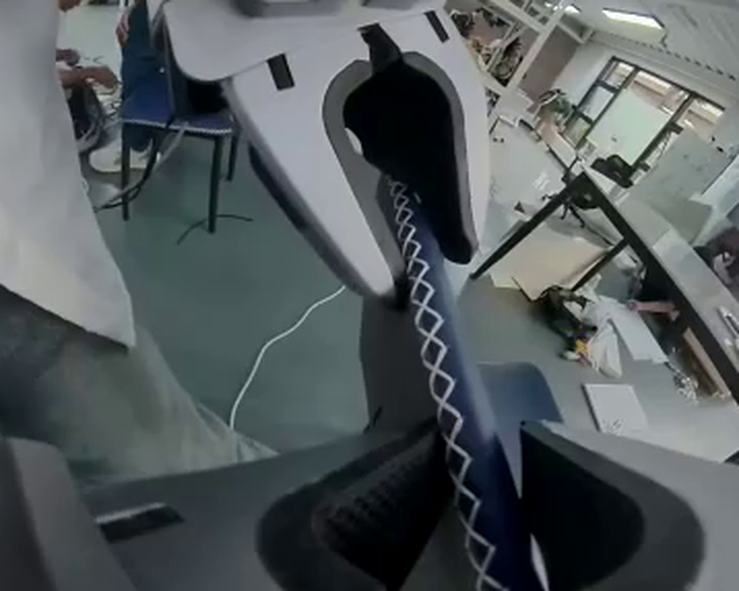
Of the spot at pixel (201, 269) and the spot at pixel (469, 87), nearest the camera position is the spot at pixel (469, 87).
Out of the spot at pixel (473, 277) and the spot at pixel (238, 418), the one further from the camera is the spot at pixel (473, 277).
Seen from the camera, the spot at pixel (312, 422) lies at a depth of 89 centimetres.
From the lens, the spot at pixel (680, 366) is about 150 centimetres away.
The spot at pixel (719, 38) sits 130 centimetres from the camera.
